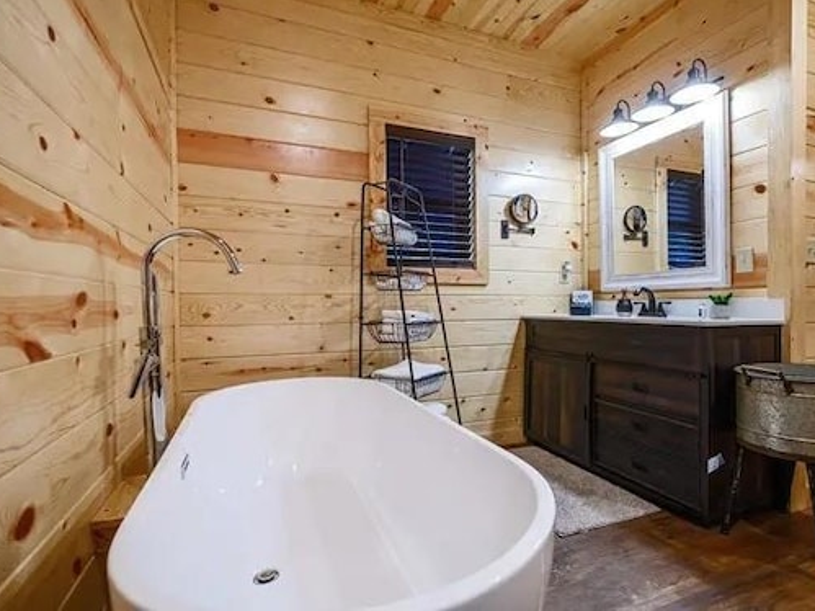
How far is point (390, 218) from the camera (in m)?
2.420
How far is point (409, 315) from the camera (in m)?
2.482
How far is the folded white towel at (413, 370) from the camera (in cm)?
242.9
